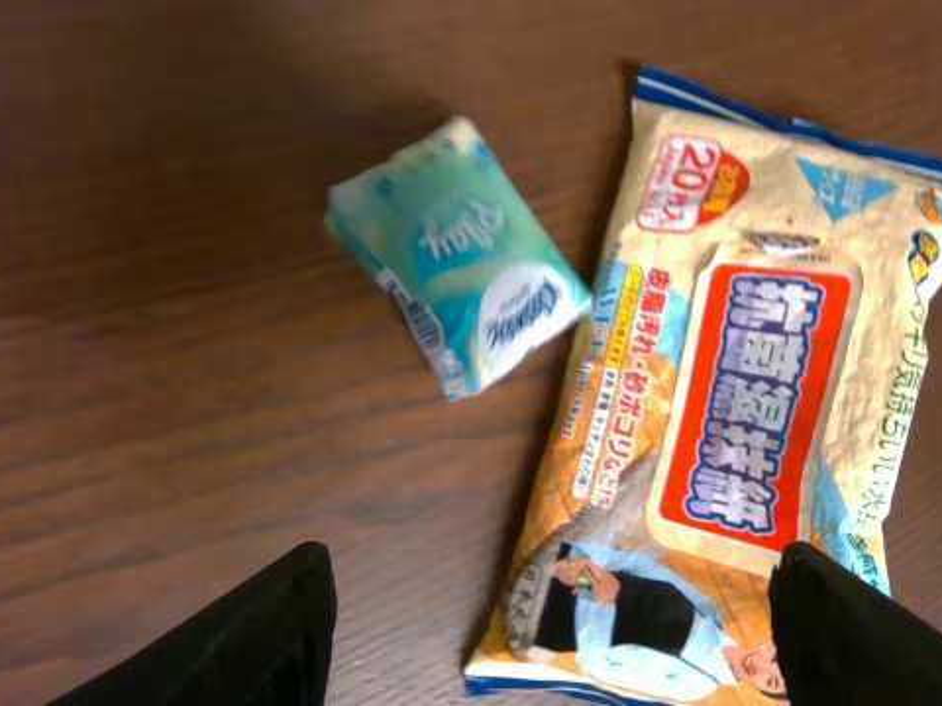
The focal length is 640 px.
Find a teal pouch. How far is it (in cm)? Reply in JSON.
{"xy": [432, 218], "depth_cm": 18.4}
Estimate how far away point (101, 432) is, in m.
0.183
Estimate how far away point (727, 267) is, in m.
0.202
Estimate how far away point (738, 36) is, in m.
0.272
